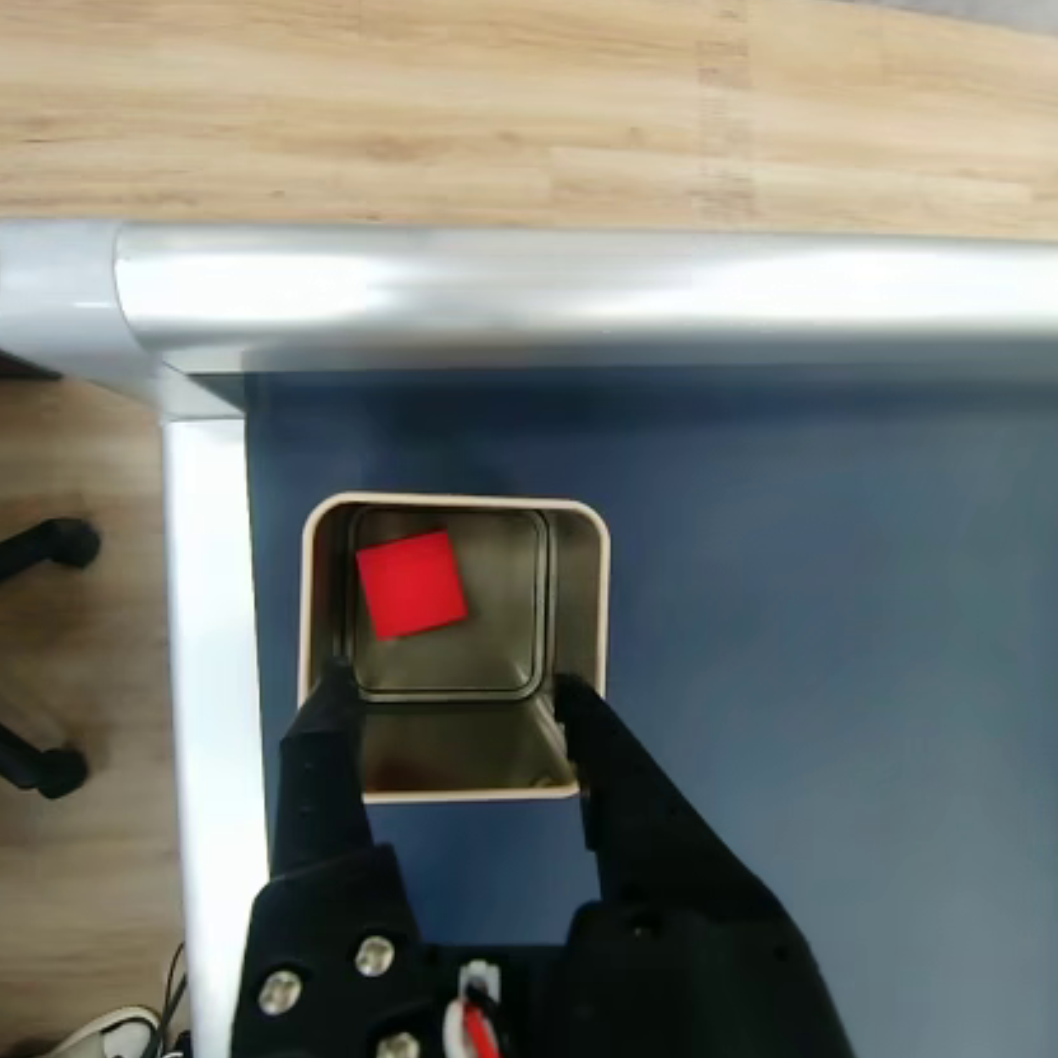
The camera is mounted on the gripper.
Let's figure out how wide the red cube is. 34 millimeters
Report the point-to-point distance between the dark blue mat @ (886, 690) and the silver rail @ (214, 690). 272 millimeters
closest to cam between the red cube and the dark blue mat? The red cube
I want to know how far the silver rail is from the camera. 224 millimeters
